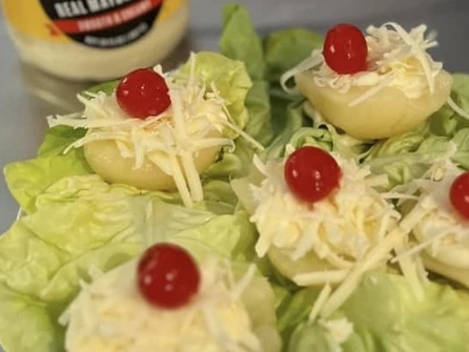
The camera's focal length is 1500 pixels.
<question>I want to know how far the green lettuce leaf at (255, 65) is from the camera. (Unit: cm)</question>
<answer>66.0 centimetres</answer>
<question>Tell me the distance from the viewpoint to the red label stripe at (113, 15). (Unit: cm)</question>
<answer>67.1 centimetres</answer>
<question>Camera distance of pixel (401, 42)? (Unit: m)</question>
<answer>0.597 metres</answer>
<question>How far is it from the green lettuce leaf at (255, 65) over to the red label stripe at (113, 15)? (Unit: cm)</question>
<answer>6.9 centimetres</answer>
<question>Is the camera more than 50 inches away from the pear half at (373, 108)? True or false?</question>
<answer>false</answer>
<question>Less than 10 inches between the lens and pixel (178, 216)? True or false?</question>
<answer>false</answer>
